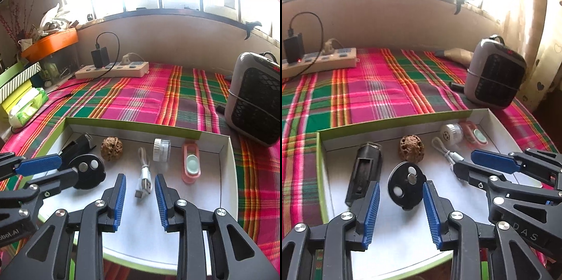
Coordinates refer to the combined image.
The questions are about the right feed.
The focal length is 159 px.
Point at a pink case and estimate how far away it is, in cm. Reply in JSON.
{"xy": [475, 135], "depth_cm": 19.5}
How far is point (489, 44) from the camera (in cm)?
19.7
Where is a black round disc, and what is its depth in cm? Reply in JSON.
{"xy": [407, 186], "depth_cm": 13.8}
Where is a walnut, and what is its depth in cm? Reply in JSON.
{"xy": [411, 147], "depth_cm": 16.1}
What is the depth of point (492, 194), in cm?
10.0
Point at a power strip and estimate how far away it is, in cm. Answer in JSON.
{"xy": [307, 62], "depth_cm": 27.3}
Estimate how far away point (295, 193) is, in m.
0.136
